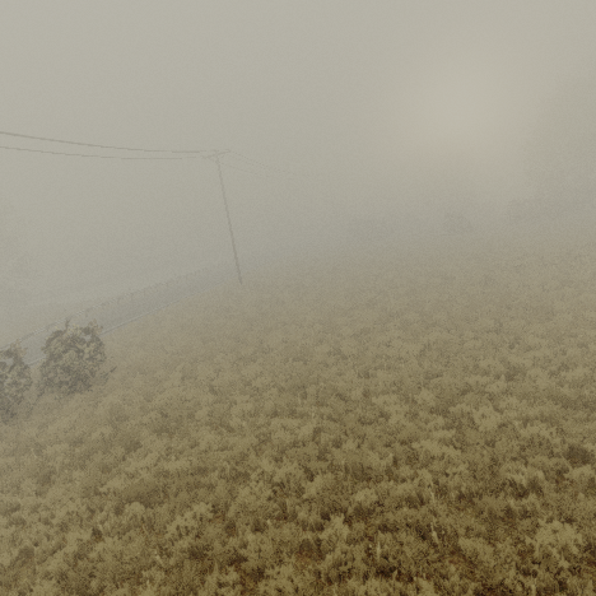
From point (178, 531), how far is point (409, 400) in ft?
21.7

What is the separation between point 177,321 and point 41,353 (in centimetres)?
825

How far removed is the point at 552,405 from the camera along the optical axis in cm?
923

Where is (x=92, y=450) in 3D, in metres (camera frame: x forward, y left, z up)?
(11.41, 5.82, -4.29)

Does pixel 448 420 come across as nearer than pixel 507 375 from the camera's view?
Yes

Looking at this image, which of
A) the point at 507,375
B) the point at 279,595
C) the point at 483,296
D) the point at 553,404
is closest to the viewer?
the point at 279,595

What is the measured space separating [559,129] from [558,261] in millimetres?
26354

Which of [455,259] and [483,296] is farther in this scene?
[455,259]

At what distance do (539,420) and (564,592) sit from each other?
400 centimetres

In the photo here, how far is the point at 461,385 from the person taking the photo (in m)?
11.3

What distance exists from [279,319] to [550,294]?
12.6 m

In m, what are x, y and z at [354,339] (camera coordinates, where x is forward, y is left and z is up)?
(16.66, -2.26, -1.67)

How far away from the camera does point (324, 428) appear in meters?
10.7

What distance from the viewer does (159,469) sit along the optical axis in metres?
9.90

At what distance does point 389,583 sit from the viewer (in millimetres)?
5967

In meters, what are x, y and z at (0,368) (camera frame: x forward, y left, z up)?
(15.34, 11.47, -2.72)

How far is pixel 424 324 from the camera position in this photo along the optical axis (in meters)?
16.9

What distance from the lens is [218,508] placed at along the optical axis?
837 centimetres

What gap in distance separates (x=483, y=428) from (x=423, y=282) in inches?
653

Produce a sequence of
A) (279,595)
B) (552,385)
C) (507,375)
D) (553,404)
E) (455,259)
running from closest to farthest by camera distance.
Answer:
1. (279,595)
2. (553,404)
3. (552,385)
4. (507,375)
5. (455,259)

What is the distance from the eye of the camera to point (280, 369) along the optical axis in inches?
590

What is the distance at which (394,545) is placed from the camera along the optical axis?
6.61 metres
